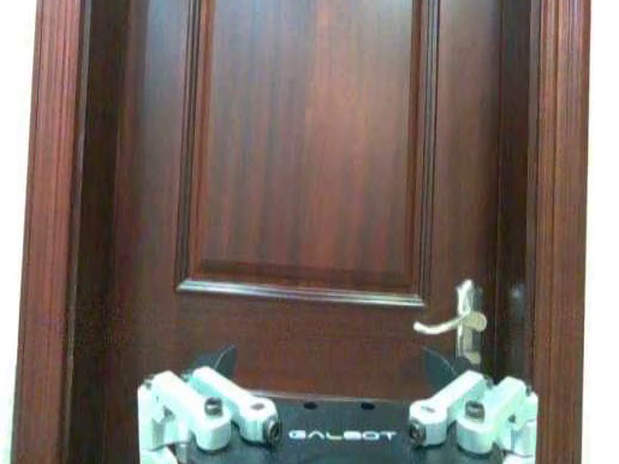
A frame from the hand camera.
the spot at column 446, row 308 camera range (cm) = 66.6
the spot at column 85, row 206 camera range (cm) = 60.1
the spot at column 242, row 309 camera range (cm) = 67.3
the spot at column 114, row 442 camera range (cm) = 66.9
